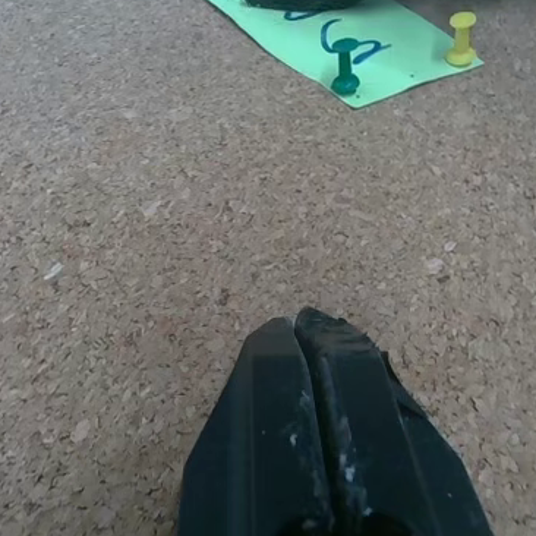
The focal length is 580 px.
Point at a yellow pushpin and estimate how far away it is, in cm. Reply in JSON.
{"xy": [460, 56], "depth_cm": 16.7}
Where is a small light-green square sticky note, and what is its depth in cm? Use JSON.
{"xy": [399, 56], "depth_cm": 17.0}
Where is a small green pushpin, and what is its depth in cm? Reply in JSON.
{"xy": [346, 81], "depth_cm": 15.6}
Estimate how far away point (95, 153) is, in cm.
14.2
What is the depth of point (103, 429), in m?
0.10
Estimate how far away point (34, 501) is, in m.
0.09
